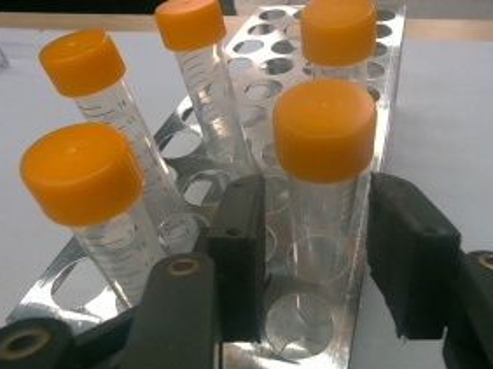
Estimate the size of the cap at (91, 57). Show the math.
Physical size: about 1.9 cm
Edges: (51, 78), (113, 47)
Size in pixels = sqrt((113 - 51)^2 + (78 - 47)^2) = 69 px
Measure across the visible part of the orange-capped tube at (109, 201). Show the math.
Physical size: about 1.9 cm
Edges: (73, 233), (141, 175)
Size in pixels = sqrt((141 - 73)^2 + (233 - 175)^2) = 89 px
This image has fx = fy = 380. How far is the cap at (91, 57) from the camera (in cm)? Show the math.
Depth = focal length * physical size / size in pixels = 380 * 1.9 / 69 = 10.5 cm
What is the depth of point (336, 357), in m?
0.098
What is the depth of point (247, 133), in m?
0.164
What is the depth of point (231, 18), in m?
0.491
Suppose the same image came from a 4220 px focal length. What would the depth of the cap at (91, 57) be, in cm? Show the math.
Depth = focal length * physical size / size in pixels = 4220 * 1.9 / 69 = 116.2 cm
